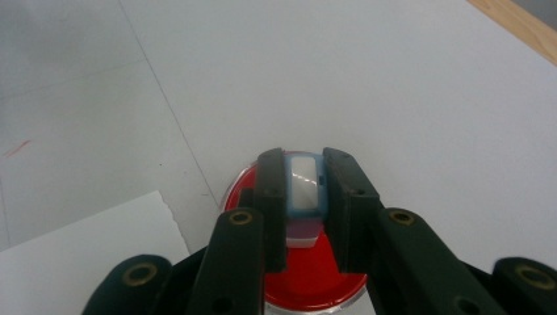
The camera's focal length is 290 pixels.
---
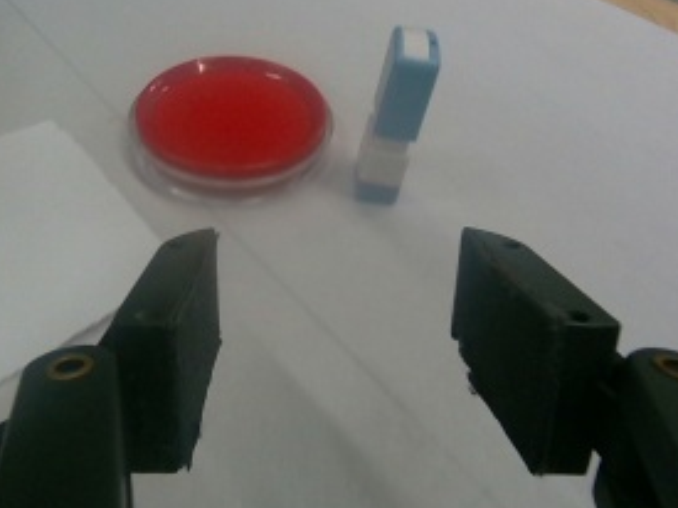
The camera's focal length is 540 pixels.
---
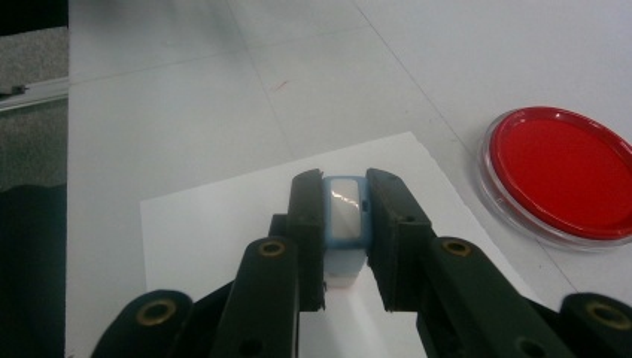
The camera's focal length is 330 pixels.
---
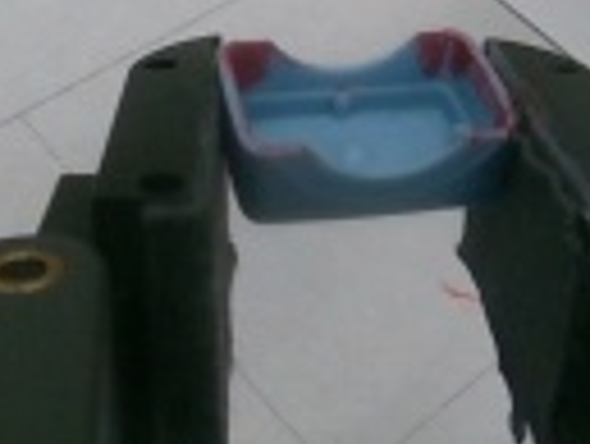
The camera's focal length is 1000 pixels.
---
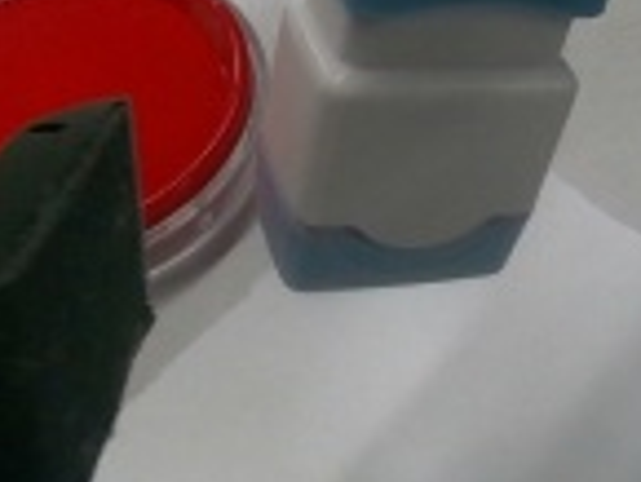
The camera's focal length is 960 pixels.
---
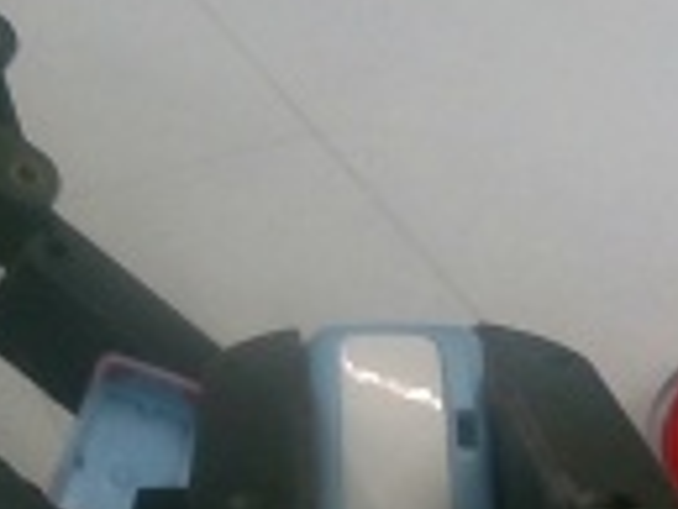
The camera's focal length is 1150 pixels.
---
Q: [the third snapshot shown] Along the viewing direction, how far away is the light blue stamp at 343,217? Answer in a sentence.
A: The scene depth at the light blue stamp at 343,217 is 3.1 in.
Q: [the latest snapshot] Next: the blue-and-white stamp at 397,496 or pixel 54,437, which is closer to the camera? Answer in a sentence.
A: Out of the blue-and-white stamp at 397,496 and pixel 54,437, closest to the camera is the blue-and-white stamp at 397,496.
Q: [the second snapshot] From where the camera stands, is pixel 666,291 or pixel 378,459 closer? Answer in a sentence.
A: Of pixel 378,459 and pixel 666,291, the one nearer the lens is pixel 378,459.
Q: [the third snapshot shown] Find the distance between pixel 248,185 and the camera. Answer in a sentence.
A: Relative to the camera, pixel 248,185 sits at a depth of 6.3 in.
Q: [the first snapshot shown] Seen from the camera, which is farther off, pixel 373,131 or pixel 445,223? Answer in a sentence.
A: Ranking pixel 373,131 and pixel 445,223 by depth, the farther comes out as pixel 373,131.
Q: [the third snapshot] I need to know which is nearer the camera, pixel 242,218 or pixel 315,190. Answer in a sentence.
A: When pixel 242,218 and pixel 315,190 are compared by distance to the camera, the closer is pixel 315,190.
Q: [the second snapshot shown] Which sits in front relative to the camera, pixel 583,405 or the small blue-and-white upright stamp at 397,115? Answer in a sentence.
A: Between pixel 583,405 and the small blue-and-white upright stamp at 397,115, the one more in the foreground is pixel 583,405.
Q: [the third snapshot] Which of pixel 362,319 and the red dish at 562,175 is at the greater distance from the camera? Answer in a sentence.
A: Ranking pixel 362,319 and the red dish at 562,175 by depth, the farther comes out as the red dish at 562,175.
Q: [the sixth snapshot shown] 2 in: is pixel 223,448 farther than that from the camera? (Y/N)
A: Y
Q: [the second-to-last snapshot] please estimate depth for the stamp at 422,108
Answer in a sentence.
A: By my estimate, the stamp at 422,108 is 4.5 in from the camera.
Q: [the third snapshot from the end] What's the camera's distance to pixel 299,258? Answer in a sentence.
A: The distance between the camera and pixel 299,258 comes out to 6.9 in.
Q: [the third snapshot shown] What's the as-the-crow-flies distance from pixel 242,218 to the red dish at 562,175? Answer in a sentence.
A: Taking depth into account, pixel 242,218 and the red dish at 562,175 are 6.1 in apart.
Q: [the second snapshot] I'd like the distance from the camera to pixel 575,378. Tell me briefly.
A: Along the camera's viewing axis, pixel 575,378 is 2.9 in out.
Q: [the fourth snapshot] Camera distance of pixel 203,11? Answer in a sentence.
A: By my estimate, pixel 203,11 is 8.1 in from the camera.
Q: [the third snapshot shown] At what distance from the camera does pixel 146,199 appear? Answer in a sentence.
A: Seen from the camera, pixel 146,199 lies at a depth of 6.0 in.
